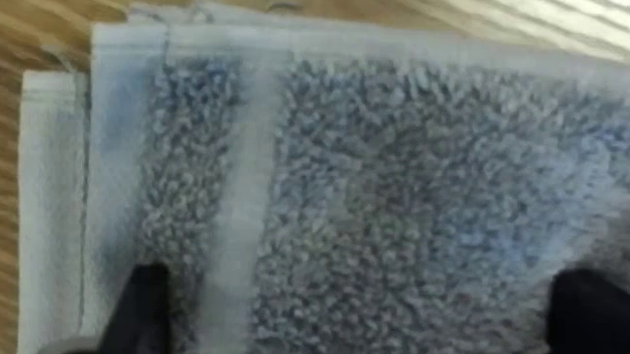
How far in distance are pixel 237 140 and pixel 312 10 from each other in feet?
0.102

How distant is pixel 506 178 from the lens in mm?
150

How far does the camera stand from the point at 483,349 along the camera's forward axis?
157mm

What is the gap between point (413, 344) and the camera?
6.14 inches

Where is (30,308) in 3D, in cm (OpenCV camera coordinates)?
(-6.3, 2.9, 15.1)

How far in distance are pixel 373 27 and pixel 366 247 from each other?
1.77 inches

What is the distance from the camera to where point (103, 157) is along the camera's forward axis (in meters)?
0.145

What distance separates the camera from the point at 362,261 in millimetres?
152

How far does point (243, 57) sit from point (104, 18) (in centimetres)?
3.2

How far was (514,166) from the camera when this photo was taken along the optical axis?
150 mm

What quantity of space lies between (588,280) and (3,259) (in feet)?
0.414

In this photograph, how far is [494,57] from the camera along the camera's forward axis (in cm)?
14.6

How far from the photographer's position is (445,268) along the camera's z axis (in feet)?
0.502

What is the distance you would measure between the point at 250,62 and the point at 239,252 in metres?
0.040

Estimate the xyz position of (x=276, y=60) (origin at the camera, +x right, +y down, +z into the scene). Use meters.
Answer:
(-0.008, -0.023, 0.143)

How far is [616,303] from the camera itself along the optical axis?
14.2cm

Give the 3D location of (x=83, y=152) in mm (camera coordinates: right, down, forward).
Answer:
(-49, -5, 146)

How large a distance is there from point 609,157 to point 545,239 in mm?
21
